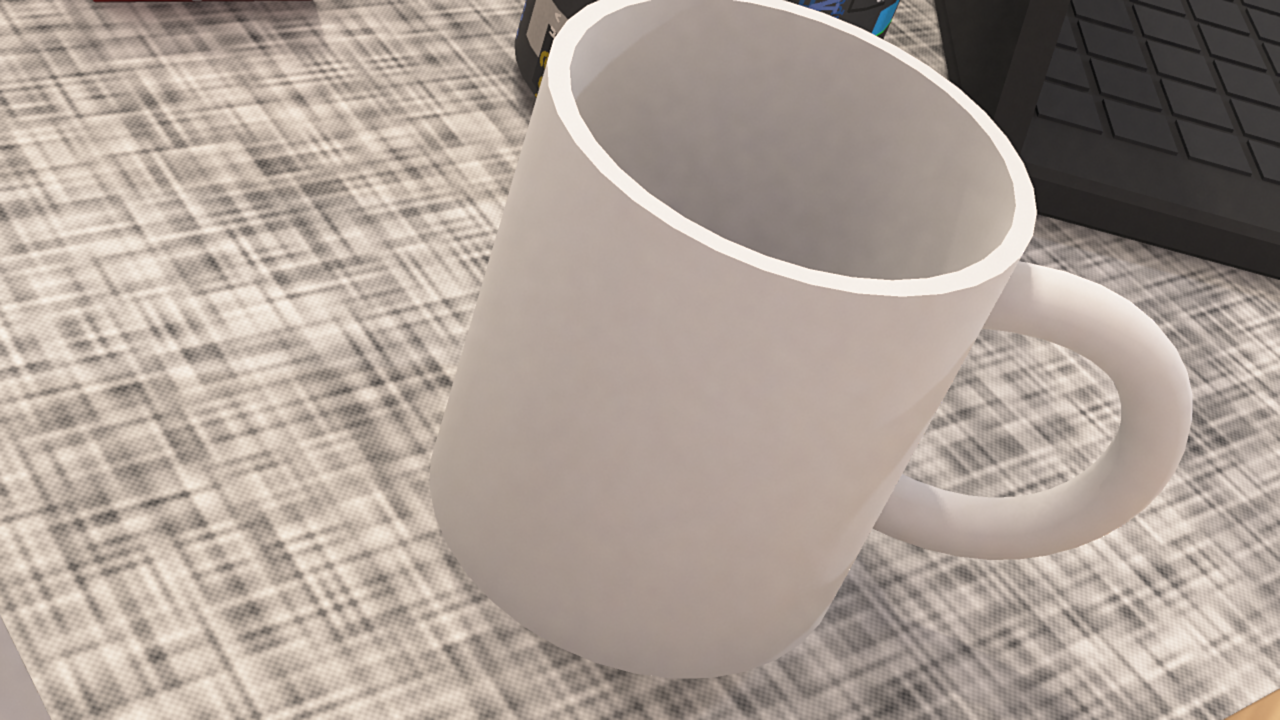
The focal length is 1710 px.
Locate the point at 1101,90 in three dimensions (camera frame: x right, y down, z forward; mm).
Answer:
(110, -65, 409)

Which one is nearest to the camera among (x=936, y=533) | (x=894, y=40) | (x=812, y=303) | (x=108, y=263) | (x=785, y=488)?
(x=812, y=303)

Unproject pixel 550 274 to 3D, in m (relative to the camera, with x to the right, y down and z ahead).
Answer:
(-0.012, -0.011, 0.223)

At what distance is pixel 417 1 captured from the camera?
14.79 inches

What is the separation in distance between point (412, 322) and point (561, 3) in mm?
79

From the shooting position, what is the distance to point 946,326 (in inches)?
8.56

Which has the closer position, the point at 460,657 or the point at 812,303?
the point at 812,303

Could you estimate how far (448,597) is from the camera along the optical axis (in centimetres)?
25.3

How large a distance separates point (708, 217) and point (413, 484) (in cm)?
6.4

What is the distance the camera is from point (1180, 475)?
1.071ft

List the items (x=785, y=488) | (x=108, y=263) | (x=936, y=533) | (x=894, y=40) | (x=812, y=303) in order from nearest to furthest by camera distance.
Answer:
1. (x=812, y=303)
2. (x=785, y=488)
3. (x=936, y=533)
4. (x=108, y=263)
5. (x=894, y=40)

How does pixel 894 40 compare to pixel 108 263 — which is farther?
pixel 894 40

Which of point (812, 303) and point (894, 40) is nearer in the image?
point (812, 303)

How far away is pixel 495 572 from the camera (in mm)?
252

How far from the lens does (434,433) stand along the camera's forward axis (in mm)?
277

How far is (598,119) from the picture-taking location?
0.256 m

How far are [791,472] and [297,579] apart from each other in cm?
7.5

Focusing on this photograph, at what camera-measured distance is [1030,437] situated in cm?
32.2

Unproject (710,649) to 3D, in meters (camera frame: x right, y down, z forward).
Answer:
(0.010, 0.042, 0.250)

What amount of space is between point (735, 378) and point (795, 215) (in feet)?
0.220

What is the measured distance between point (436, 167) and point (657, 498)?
0.407ft

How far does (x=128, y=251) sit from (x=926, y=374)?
14.1 cm

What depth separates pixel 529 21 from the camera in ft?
1.148
